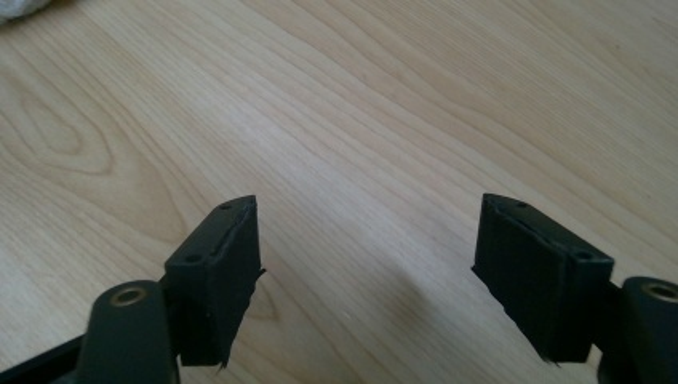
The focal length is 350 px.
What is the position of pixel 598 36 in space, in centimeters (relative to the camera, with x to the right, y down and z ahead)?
(15.7, -9.5, 20.7)

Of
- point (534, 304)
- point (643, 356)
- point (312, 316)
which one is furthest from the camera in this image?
point (312, 316)

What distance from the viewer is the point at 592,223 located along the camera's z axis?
14.8 cm

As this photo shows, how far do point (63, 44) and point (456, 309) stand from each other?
0.604ft

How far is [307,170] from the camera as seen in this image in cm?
13.4

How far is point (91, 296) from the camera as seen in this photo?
0.339 feet

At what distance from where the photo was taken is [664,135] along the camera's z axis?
0.180 metres

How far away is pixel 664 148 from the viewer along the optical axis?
0.576ft

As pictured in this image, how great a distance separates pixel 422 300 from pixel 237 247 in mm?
73

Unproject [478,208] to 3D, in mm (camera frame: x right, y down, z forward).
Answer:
(57, 6, 140)

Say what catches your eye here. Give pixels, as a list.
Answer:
- cloth [19,7]

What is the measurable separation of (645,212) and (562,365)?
0.101 metres

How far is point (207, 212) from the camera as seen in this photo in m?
0.121

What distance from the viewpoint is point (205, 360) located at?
6.7cm

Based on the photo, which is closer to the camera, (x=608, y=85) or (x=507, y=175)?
(x=507, y=175)

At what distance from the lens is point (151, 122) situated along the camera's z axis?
131 mm

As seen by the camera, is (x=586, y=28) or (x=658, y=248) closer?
(x=658, y=248)

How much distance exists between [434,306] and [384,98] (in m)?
0.091
